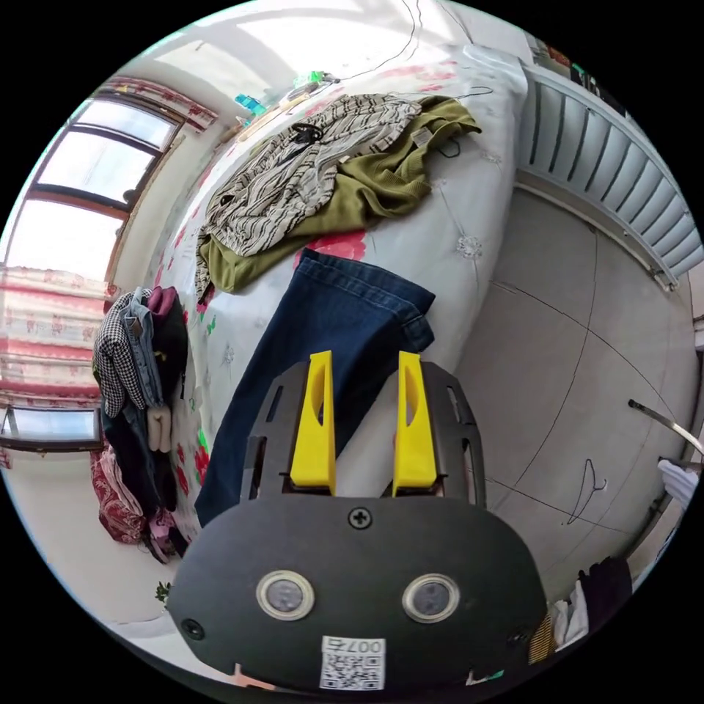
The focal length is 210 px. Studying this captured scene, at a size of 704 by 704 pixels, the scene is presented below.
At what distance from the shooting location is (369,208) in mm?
202

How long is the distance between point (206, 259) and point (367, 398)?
507 millimetres

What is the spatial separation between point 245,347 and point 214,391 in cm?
14.4

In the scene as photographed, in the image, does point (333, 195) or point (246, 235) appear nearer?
point (333, 195)

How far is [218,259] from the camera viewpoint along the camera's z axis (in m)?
0.37

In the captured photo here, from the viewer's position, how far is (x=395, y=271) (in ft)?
0.69

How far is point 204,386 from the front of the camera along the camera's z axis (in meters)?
0.39

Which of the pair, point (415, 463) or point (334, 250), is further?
point (334, 250)

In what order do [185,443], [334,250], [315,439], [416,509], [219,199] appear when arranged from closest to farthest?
[416,509] → [315,439] → [334,250] → [219,199] → [185,443]

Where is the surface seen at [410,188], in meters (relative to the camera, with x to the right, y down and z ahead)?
(0.064, -0.192, 0.180)

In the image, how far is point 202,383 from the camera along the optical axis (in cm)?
39.5

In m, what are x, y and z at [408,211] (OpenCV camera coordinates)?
(0.063, -0.169, 0.197)

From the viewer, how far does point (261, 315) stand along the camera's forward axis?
0.30m

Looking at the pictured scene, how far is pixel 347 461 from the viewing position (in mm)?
218

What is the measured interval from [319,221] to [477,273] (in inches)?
8.02

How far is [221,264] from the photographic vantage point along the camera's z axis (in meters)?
0.37

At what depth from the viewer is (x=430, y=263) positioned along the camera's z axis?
0.632ft

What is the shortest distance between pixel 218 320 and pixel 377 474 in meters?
0.41

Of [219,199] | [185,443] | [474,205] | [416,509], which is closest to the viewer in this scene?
[416,509]

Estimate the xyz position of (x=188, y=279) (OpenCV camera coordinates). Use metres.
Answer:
(-0.535, -0.260, 0.512)

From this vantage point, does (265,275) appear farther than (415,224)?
Yes

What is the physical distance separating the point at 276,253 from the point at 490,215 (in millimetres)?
304

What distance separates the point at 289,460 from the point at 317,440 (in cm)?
1.3
